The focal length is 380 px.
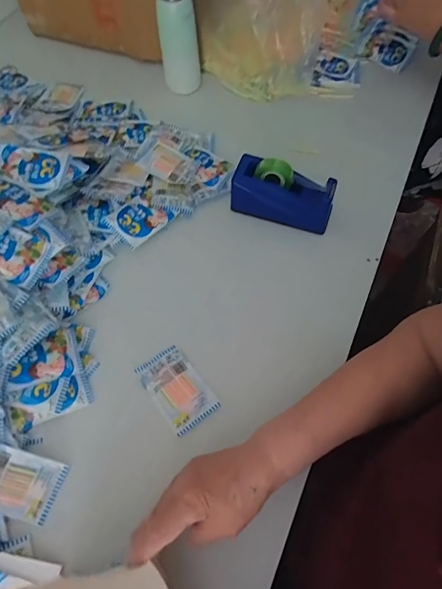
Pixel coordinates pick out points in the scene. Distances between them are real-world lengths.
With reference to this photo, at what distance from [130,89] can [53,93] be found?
184mm

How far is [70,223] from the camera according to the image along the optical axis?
532 millimetres

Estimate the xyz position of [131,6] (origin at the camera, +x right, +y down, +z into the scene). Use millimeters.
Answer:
(-159, -510, 708)

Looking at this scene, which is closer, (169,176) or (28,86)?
(169,176)

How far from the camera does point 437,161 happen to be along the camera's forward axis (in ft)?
2.559

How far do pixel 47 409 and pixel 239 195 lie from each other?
387 mm

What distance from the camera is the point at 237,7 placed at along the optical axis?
2.181ft

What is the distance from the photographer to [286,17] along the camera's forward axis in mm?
622

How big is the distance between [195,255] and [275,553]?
51.8cm

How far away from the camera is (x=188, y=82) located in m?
0.720

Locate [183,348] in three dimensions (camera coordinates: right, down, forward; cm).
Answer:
(-8.1, 12.0, 82.2)

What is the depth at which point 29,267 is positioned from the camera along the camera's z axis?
18.13 inches

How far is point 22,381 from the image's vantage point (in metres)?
0.452

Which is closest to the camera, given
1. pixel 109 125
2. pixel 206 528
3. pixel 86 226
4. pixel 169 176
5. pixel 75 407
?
pixel 206 528

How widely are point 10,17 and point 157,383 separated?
3.376 ft

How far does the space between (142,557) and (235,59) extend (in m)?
0.802

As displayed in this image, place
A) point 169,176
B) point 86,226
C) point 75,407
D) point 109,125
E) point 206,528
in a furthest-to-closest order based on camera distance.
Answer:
point 109,125 → point 169,176 → point 86,226 → point 75,407 → point 206,528

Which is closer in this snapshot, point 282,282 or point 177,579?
point 177,579

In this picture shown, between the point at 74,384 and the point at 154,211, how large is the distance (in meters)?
0.274

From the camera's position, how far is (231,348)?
820mm

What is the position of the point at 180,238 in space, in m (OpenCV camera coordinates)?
(-0.078, -0.105, 0.745)

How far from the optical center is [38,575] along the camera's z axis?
0.377m
